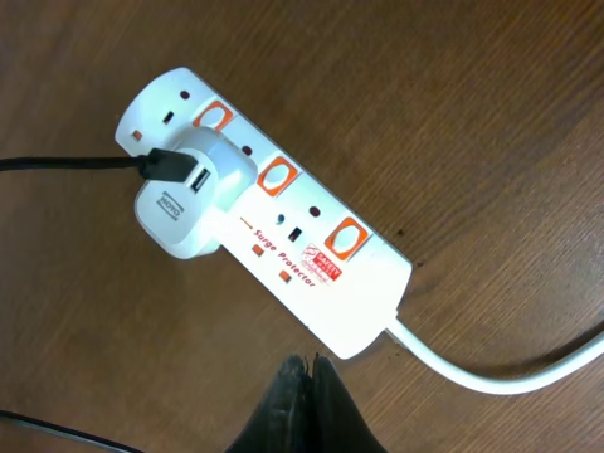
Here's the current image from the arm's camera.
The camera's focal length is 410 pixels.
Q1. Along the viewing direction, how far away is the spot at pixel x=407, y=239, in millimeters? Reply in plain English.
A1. The spot at pixel x=407, y=239 has a depth from the camera of 246 millimeters.

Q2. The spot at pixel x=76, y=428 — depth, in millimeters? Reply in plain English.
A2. The camera is separated from the spot at pixel x=76, y=428 by 316 millimeters.

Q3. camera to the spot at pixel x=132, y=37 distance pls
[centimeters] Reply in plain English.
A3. In camera coordinates, the spot at pixel x=132, y=37 has a depth of 30.4 centimeters.

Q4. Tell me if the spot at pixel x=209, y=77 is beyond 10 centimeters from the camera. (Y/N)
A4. Y

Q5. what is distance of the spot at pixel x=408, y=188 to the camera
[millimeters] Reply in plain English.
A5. The spot at pixel x=408, y=188 is at a depth of 246 millimeters.

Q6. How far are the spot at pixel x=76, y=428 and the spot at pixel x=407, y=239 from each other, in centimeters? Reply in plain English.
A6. The straight-line distance between the spot at pixel x=76, y=428 and the spot at pixel x=407, y=239 is 28.8 centimeters.

